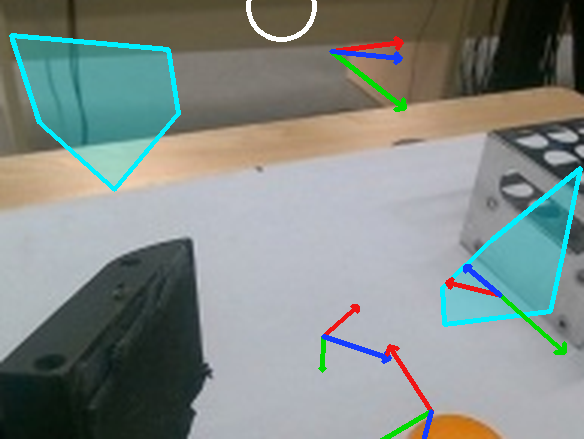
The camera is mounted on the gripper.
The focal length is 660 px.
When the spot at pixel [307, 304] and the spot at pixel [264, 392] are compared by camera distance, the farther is the spot at pixel [307, 304].
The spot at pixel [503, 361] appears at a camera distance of 30 cm.
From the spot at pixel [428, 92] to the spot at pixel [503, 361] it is 183 cm.
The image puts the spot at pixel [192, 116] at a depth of 215 cm.
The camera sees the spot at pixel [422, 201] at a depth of 43 cm.
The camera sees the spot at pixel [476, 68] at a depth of 192 cm.
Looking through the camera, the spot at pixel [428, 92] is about 205 cm away.
